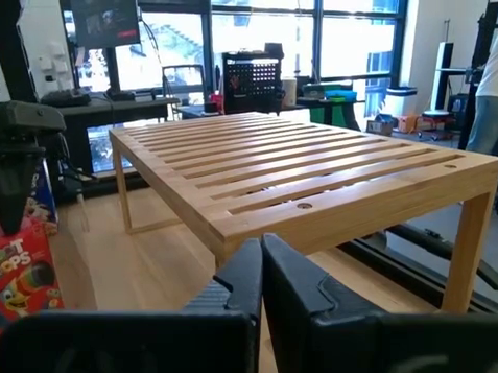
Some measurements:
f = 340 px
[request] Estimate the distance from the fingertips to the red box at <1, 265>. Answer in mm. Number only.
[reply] 277
